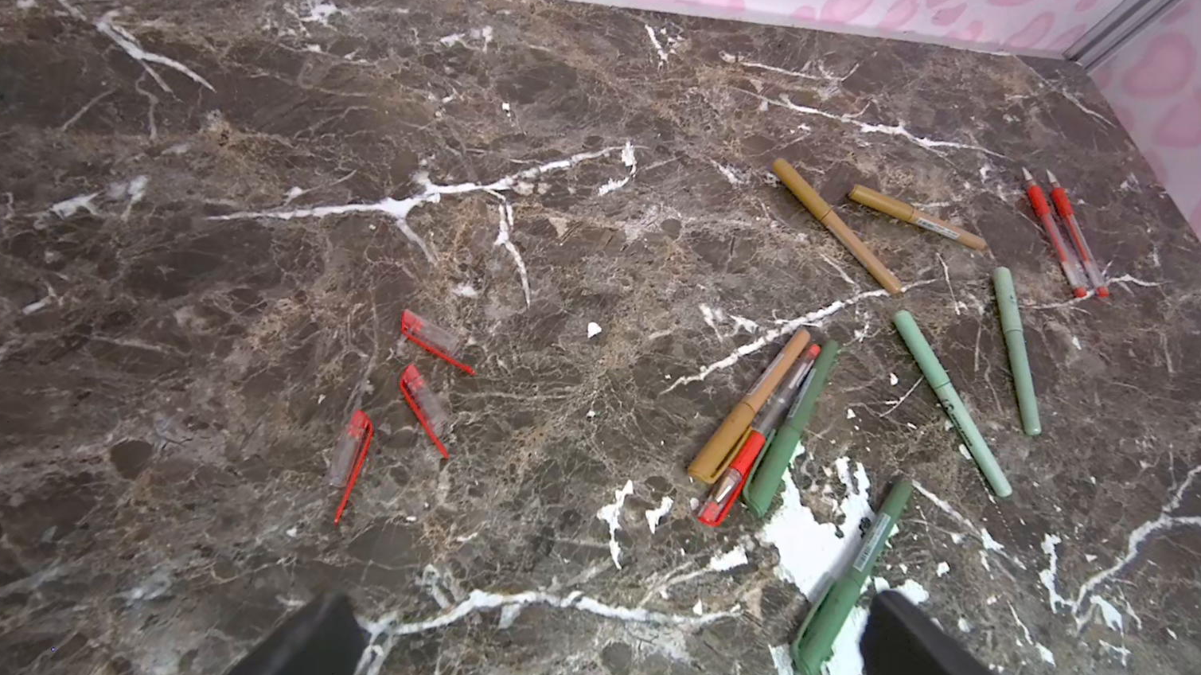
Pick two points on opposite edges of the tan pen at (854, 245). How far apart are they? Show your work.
Actual span ≈ 14.1 cm
Opposite edges: (774, 161), (900, 292)
Span in pixels = √((900 - 774)² + (292 - 161)²) = 182 px
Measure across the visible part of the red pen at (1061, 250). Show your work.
Actual span ≈ 13.3 cm
Opposite edges: (1023, 170), (1084, 297)
Span in pixels = √((1084 - 1023)² + (297 - 170)²) = 141 px
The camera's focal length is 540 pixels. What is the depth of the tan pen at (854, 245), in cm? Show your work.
Depth = focal length · actual span / span in pixels = 540 · 14.1 / 182 = 41.8 cm
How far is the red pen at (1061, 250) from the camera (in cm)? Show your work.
Depth = focal length · actual span / span in pixels = 540 · 13.3 / 141 = 50.9 cm
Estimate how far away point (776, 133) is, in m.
0.471
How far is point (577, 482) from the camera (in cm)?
30.3
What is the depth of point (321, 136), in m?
0.344
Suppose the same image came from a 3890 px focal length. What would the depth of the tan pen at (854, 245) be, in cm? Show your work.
Depth = focal length · actual span / span in pixels = 3890 · 14.1 / 182 = 301.4 cm
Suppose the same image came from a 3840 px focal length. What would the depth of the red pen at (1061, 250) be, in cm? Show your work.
Depth = focal length · actual span / span in pixels = 3840 · 13.3 / 141 = 362.2 cm
